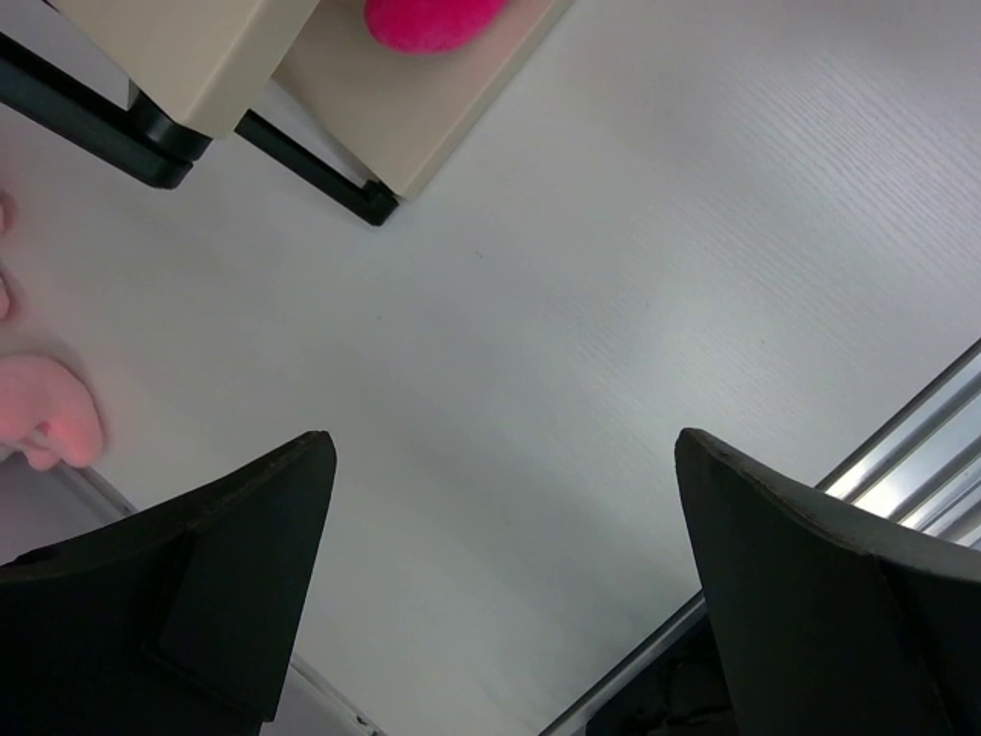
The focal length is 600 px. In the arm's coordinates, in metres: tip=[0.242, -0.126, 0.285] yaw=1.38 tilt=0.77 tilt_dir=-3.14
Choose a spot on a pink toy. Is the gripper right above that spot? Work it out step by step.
Pink toy: at (414, 26)
Spot straight below the gripper: (581, 351)
Gap right in the image ≈ -0.079 m
Gap up in the image ≈ 0.176 m
Image right, in the arm's axes = (cos(yaw), sin(yaw)) = (cos(1.38), sin(1.38)) = (0.190, 0.982)
Image up, in the arm's axes = (-sin(yaw), cos(yaw)) = (-0.982, 0.190)
Move = gap right × image right + gap up × image up = -0.079 × (0.190, 0.982) + 0.176 × (-0.982, 0.190) = (-0.188, -0.044) m
Target = tip + move = (0.242, -0.126) + (-0.188, -0.044) = (0.054, -0.170) m
Distance to move = √((-0.188)² + (-0.044)²) = 0.193 m
Lined up (within 0.02 m)? 0.193 ≥ 0.02, so no
